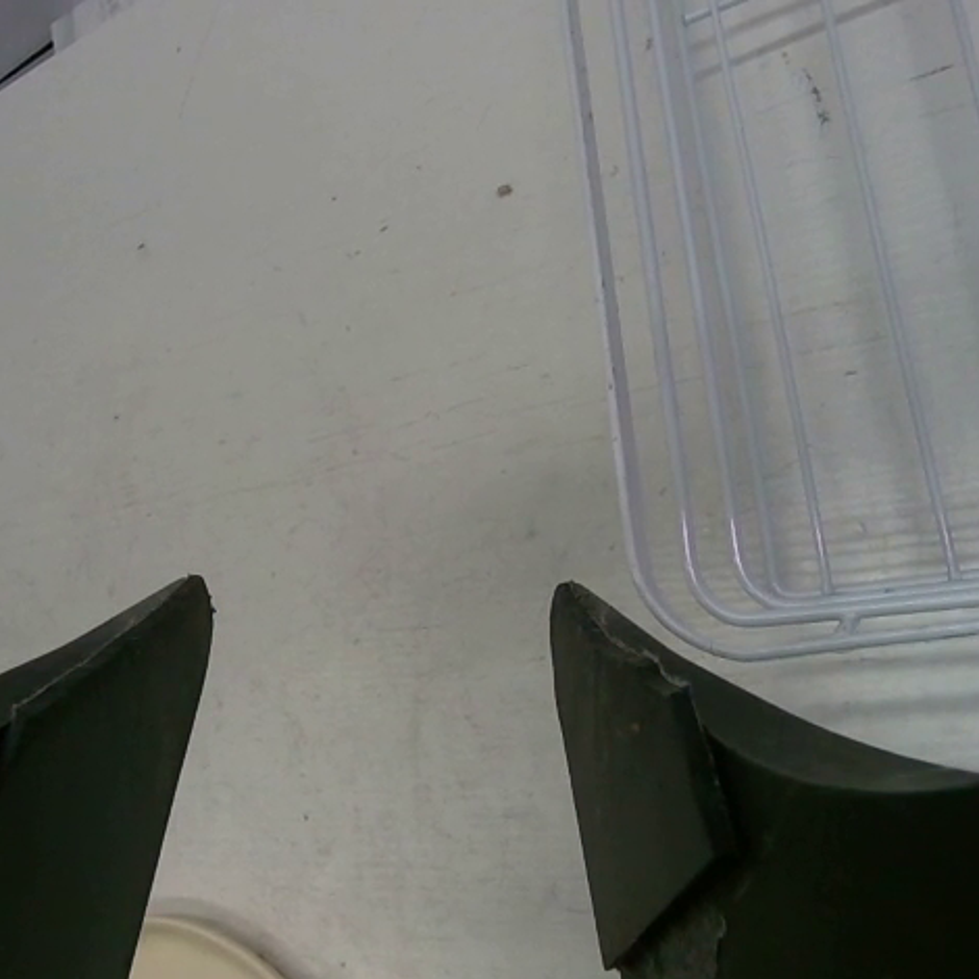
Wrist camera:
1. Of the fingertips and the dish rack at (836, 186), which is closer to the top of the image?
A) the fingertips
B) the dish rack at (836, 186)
B) the dish rack at (836, 186)
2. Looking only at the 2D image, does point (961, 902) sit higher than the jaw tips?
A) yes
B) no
B) no
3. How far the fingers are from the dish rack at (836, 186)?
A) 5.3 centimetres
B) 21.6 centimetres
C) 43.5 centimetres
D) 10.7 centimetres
B) 21.6 centimetres
